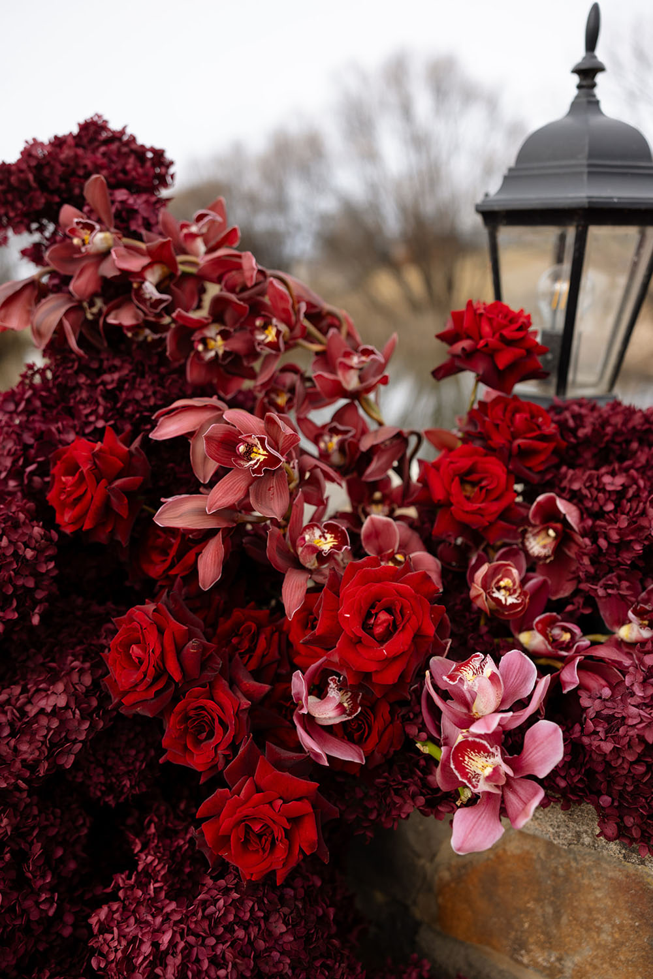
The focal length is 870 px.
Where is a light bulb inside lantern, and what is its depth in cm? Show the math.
Position in the image: (558, 310)
Endpoints: (547, 370), (565, 267)
Size in pixels = √((565 - 547)² + (370 - 267)²) = 105 px
Physical size ≈ 10.4 cm
Depth = focal length · physical size / size in pixels = 870 · 10.4 / 105 = 86.2 cm
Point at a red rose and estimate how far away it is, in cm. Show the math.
Position in the image: (264, 818)
Endpoints: (207, 799), (323, 841)
Size in pixels = √((323 - 207)² + (841 - 799)²) = 123 px
Physical size ≈ 7.9 cm
Depth = focal length · physical size / size in pixels = 870 · 7.9 / 123 = 55.9 cm
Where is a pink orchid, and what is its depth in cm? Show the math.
Position in the image: (496, 781)
Endpoints: (451, 846), (551, 722)
Size in pixels = √((551 - 451)² + (846 - 722)²) = 159 px
Physical size ≈ 9.6 cm
Depth = focal length · physical size / size in pixels = 870 · 9.6 / 159 = 52.5 cm
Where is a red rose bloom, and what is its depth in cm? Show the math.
Position in the image: (380, 624)
Endpoints: (361, 681), (398, 567)
Size in pixels = √((398 - 361)² + (681 - 567)²) = 120 px
Physical size ≈ 7.5 cm
Depth = focal length · physical size / size in pixels = 870 · 7.5 / 120 = 54.4 cm
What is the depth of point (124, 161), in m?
0.790
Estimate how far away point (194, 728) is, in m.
0.583
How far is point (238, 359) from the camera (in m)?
0.720
